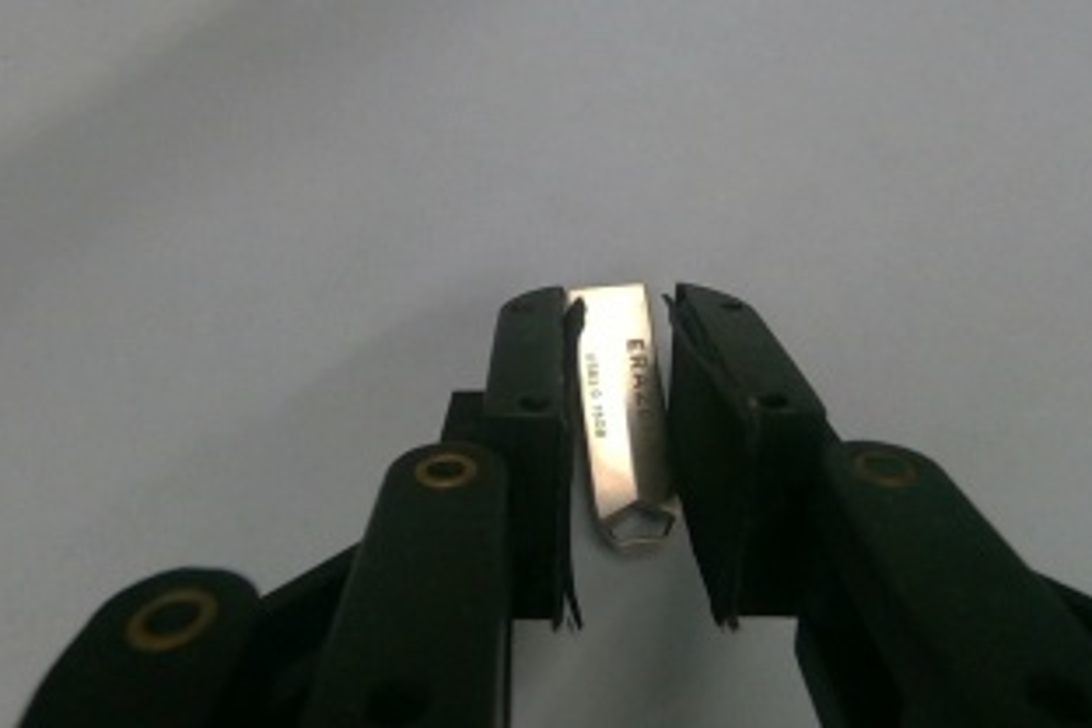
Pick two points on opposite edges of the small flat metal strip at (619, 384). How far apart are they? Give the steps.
Real span ≈ 3.4 cm
Edges: (609, 288), (637, 546)
Span in pixels = √((637 − 609)² + (546 − 288)²) = 260 px
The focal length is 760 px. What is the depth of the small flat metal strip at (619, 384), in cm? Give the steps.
Distance = focal length × real span / span in pixels = 760 × 3.4 / 260 = 9.9 cm
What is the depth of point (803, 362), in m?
0.116
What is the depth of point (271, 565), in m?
0.103
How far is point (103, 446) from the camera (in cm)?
10.7
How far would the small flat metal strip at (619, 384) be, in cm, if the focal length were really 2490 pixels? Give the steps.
Distance = focal length × real span / span in pixels = 2490 × 3.4 / 260 = 32.6 cm
